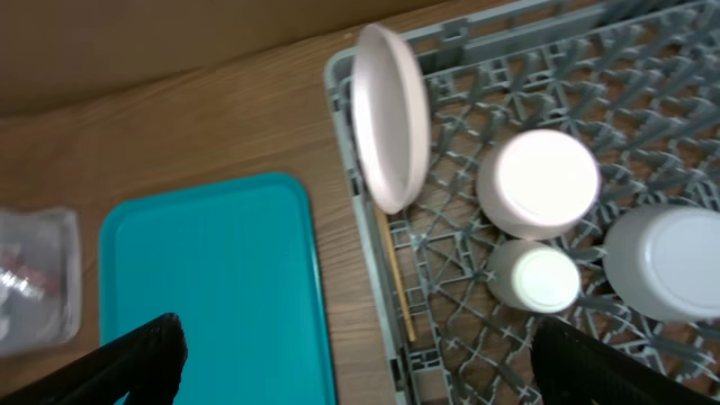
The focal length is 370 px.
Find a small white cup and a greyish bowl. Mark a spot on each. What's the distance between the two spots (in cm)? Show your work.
Small white cup: pixel (534, 279), depth ≈ 32.3 cm
Greyish bowl: pixel (669, 259), depth ≈ 32.6 cm
Gap across the image ≈ 12.6 cm
Depth gap = 32.6 - 32.3 = 0.3 cm
Straight-line distance = √(gap across the image² + depth gap²) = √(12.6² + 0.3²) = 12.6 cm
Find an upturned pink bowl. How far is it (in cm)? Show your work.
Pixel: (538, 183)
Edge pixels: (495, 225), (578, 141)
Apparent span = √((578 - 495)² + (225 - 141)²) = 118 px
Physical span ≈ 11.5 cm
Distance = focal length · physical span / apparent span = 370 · 11.5 / 118 = 36.1 cm
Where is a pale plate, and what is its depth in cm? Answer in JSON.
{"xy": [387, 113], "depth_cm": 37.7}
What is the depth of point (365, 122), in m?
0.40
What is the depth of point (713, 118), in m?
0.41
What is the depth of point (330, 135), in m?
0.50
